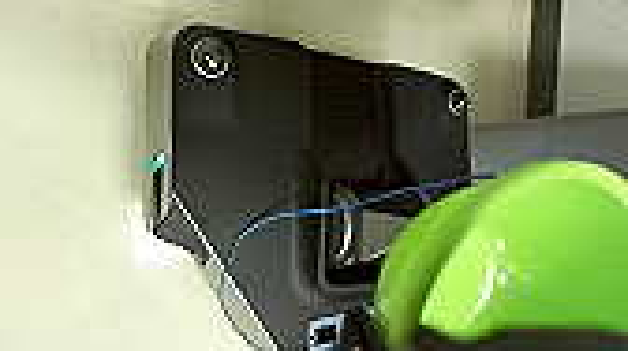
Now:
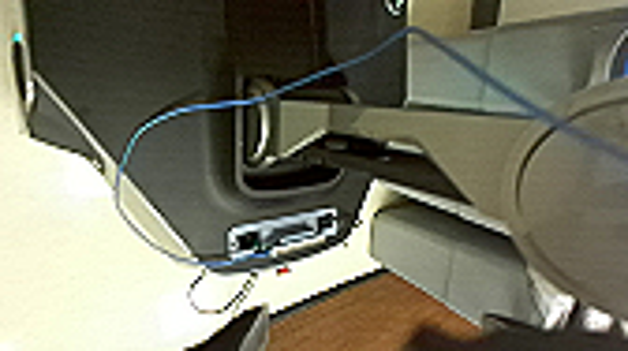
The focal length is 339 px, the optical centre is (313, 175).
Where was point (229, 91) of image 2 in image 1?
[316, 197]
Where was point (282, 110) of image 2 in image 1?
[364, 220]
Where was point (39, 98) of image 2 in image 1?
[171, 211]
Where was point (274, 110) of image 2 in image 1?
[357, 218]
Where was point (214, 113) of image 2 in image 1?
[303, 217]
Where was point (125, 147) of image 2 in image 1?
[230, 249]
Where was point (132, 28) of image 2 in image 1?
[244, 150]
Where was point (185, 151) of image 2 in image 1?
[276, 250]
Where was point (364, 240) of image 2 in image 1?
hidden
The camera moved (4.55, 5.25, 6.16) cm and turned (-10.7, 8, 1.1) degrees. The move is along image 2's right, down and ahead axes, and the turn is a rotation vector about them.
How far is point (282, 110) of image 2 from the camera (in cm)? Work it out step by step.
Match in image 1: (364, 220)
Lens distortion: small
Without the rotation = (364, 220) rotated by (10.7, -8, -1.1) degrees = (316, 156)
Shift in y = 156 - 110 = 46 px
Pixels from centre = 156 - 175 = -19 px
Depth = (focal length · move down - pixels from centre · move ahead) / shift = (339 · 5.25 - (-19) · 6.16) / 46 = (1779.75 - (-117.04)) / 46 = 1896.79 / 46 = 41.2 cm
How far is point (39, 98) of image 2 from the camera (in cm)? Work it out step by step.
Match in image 1: (171, 211)
Lens distortion: small
Without the rotation = (171, 211) rotated by (10.7, -8, -1.1) degrees = (112, 151)
Shift in x = 112 - 39 = 73 px
Pixels from centre = 112 - 313 = -201 px
Depth = (focal length · move right - pixels from centre · move ahead) / shift = (339 · 4.55 - (-201) · 6.16) / 73 = (1542.45 - (-1238.16)) / 73 = 2780.61 / 73 = 38.1 cm
